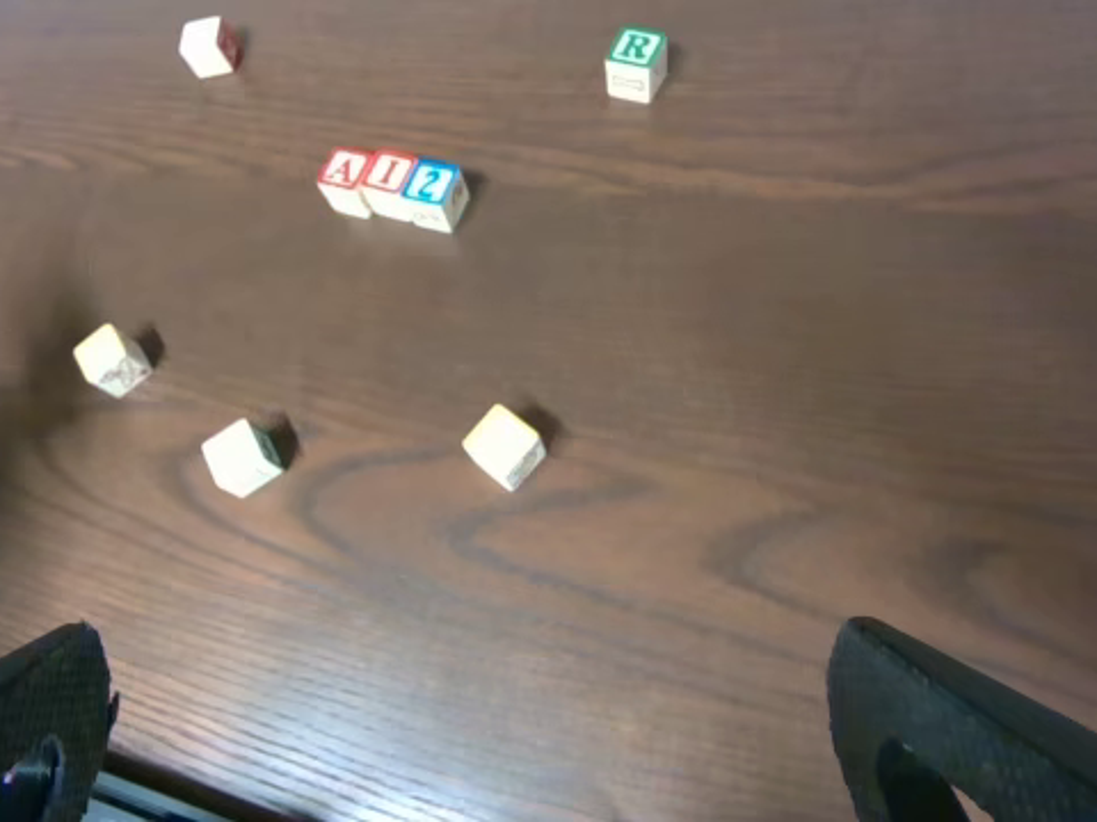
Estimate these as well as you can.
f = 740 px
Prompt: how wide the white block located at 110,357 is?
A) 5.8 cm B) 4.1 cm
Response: B)

